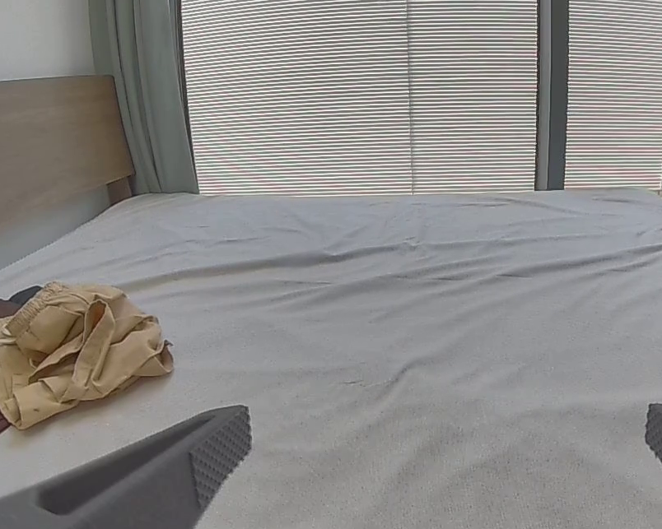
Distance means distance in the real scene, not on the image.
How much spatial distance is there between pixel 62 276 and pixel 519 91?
1532mm

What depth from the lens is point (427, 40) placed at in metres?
1.369

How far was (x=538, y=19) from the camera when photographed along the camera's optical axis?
1225 mm

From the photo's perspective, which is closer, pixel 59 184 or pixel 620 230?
pixel 620 230

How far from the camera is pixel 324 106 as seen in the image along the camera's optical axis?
60.95 inches

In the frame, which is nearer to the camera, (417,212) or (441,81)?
(417,212)

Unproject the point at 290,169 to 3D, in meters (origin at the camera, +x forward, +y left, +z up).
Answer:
(1.669, 0.166, 0.366)

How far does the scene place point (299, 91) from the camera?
60.84 inches

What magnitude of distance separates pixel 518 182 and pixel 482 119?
0.285 meters

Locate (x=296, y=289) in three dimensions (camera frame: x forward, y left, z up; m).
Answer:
(0.853, 0.068, -0.048)

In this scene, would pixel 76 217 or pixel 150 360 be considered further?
pixel 76 217

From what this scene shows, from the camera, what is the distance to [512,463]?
15.93 inches

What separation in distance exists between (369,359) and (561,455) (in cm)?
29.7

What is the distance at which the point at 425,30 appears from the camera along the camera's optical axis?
1356 mm

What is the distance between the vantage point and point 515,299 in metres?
0.713

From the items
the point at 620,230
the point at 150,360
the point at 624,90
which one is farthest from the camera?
the point at 624,90

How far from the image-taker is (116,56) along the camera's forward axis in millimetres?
1462

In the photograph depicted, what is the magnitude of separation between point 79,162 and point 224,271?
85.6 cm

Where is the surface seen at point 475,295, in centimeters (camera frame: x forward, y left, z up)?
(74.5, -25.7, -6.1)

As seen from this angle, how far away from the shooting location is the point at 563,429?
1.395 ft

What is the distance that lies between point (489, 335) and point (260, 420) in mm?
352

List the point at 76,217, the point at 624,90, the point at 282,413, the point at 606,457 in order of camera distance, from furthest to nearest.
the point at 76,217, the point at 624,90, the point at 282,413, the point at 606,457

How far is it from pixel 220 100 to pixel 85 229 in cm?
68.8
